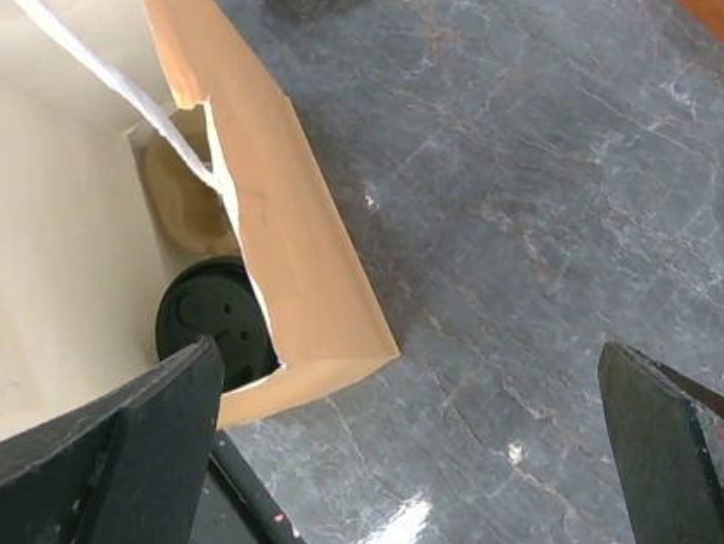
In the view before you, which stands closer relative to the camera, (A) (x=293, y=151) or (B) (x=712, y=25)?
(A) (x=293, y=151)

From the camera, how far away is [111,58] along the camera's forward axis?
14.91 inches

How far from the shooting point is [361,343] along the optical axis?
0.361 meters

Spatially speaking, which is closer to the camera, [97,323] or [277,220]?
[277,220]

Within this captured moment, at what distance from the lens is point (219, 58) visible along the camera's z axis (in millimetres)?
305

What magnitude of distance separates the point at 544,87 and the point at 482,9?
77mm

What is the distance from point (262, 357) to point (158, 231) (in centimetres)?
15.9

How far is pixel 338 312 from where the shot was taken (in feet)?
1.082

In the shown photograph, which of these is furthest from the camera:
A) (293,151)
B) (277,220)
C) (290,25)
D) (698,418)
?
(290,25)

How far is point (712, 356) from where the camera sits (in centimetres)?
43.7

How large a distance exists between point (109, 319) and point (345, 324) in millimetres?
127

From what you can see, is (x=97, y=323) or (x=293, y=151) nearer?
(x=97, y=323)

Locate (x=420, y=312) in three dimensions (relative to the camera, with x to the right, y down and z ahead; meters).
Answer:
(0.041, 0.029, 0.477)

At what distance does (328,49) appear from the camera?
0.514 meters

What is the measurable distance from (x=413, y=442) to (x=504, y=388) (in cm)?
7.3

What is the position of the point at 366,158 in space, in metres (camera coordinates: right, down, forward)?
(0.004, -0.083, 0.498)

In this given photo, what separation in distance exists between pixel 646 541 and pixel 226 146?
181 mm

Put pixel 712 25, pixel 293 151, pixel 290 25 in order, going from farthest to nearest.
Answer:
pixel 290 25
pixel 712 25
pixel 293 151

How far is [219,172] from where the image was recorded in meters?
0.229

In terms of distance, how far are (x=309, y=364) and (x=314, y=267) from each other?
7.4cm

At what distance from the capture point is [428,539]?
0.458 meters

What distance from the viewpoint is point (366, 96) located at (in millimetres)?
504

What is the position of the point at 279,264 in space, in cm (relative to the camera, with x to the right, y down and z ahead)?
(-3.0, -0.3, 25.3)
